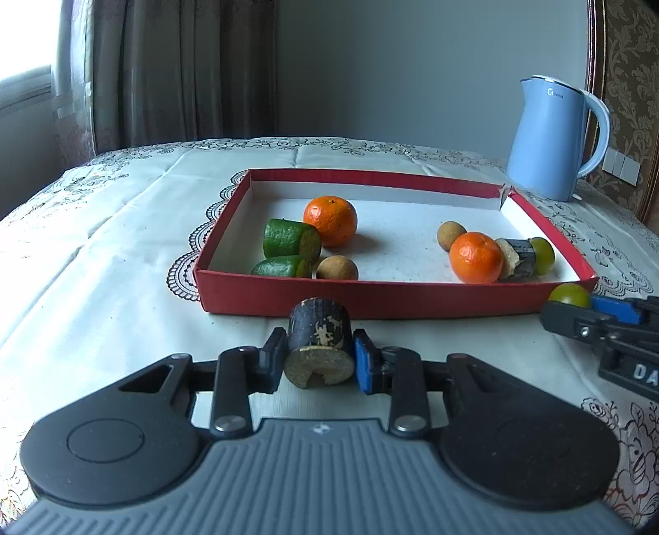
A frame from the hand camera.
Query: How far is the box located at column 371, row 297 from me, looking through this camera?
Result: 17.4 centimeters.
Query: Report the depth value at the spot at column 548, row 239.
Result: 25.6 centimeters.
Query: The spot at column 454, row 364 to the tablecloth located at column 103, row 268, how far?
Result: 26.3 centimeters.
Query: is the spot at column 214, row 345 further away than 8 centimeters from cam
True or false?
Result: True.
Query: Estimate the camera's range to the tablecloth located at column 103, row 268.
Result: 21.5 centimeters.
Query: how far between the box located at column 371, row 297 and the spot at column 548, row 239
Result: 22.9 centimeters.
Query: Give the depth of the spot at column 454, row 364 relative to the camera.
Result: 8.6 centimeters.
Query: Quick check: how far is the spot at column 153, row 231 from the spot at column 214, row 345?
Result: 16.4 centimeters.
